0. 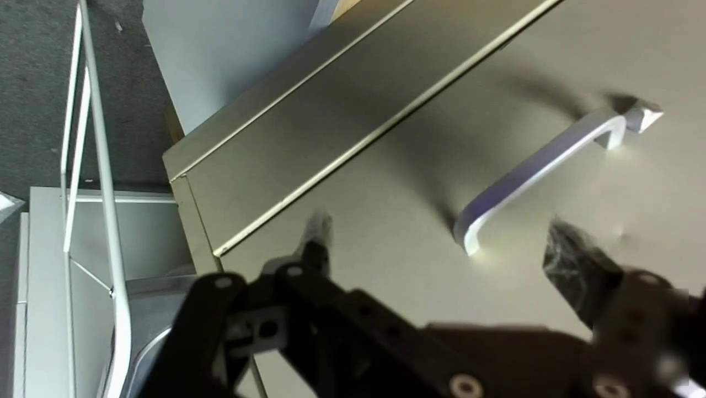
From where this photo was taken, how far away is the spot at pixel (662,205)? 188 mm
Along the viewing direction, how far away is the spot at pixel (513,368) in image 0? 83 mm
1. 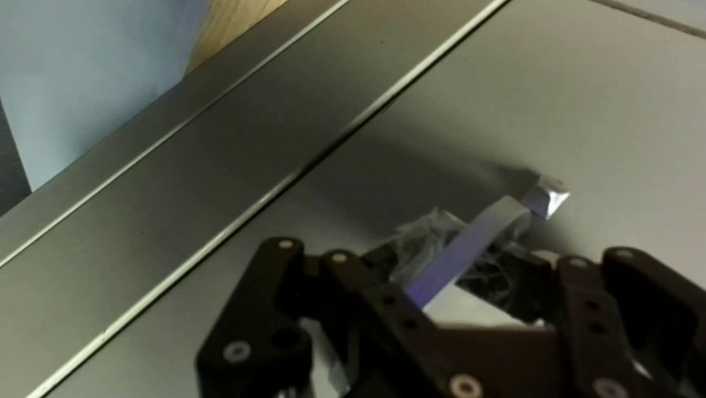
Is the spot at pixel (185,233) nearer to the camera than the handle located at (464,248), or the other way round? the handle located at (464,248)
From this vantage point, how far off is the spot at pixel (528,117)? 200 mm
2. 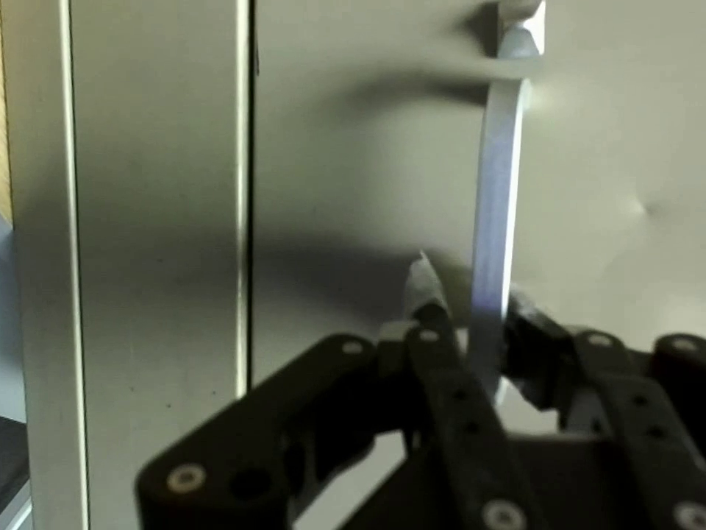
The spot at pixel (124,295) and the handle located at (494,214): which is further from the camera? the spot at pixel (124,295)
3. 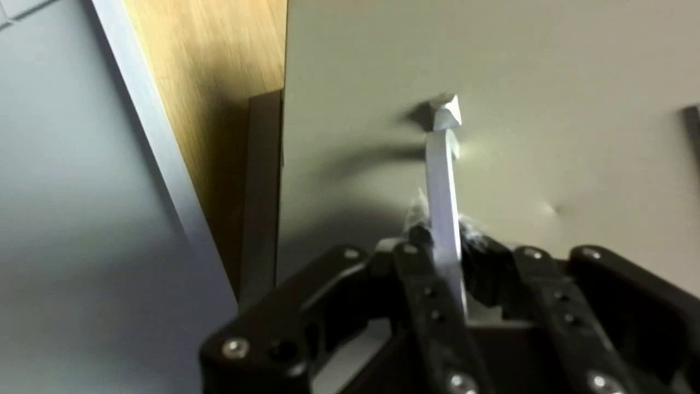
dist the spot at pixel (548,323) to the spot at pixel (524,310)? 10 mm
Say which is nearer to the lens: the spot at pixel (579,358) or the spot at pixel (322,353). the spot at pixel (579,358)
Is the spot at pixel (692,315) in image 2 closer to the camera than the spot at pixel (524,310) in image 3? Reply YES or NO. NO
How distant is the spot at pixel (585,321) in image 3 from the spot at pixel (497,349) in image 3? 20 mm
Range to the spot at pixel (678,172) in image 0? 192 mm
